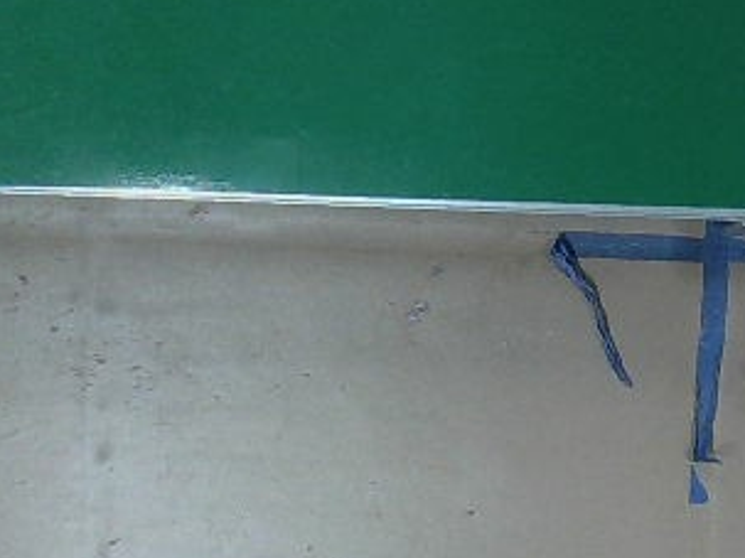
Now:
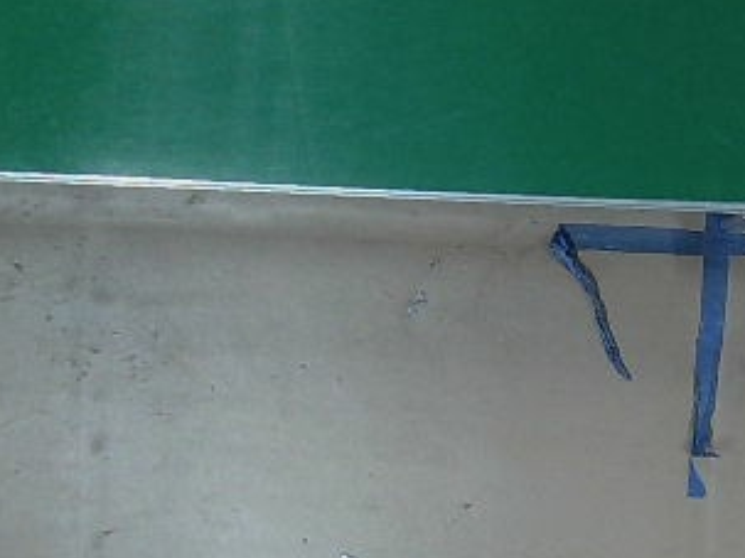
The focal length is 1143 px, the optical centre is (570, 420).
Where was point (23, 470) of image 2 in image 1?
[29, 480]
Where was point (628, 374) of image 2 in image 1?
[629, 380]
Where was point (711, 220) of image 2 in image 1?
[712, 227]
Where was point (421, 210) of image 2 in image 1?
[423, 219]
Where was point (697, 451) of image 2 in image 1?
[698, 456]
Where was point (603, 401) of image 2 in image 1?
[605, 408]
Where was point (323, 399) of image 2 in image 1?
[326, 407]
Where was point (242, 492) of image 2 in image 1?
[246, 501]
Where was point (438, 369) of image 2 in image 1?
[441, 377]
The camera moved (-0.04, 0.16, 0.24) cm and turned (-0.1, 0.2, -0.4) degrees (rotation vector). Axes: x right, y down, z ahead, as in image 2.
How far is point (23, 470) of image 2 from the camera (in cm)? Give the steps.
Same point in image 1: (29, 480)
Lens distortion: small
Corrected for the turn = (29, 480) rotated by (0.1, -0.2, 0.4) degrees = (24, 474)
Disparity in y = 474 - 470 = 4 px, too small to triangulate
Estimated depth: about 46.5 cm
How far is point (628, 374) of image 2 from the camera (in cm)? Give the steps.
Same point in image 1: (629, 380)
Lens distortion: small
Corrected for the turn = (629, 380) rotated by (0.1, -0.2, 0.4) degrees = (625, 378)
Disparity in y = 378 - 374 = 4 px, too small to triangulate
Estimated depth: about 45.6 cm
